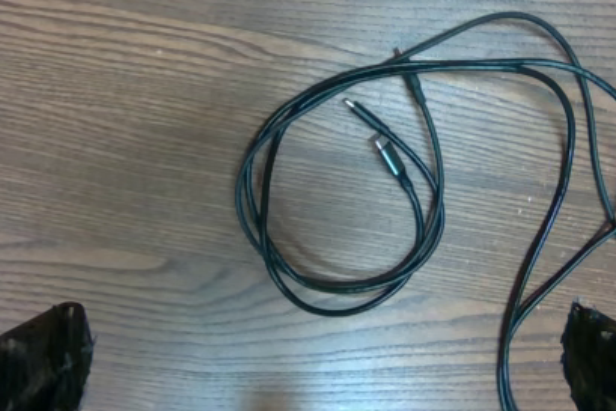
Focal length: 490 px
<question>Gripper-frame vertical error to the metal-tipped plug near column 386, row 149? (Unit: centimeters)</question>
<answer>down: 7.0</answer>
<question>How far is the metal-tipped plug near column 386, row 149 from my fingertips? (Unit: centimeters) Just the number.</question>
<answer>24.3</answer>
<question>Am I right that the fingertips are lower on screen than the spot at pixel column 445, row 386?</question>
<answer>no</answer>
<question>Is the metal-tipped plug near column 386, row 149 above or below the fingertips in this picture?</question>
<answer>above</answer>
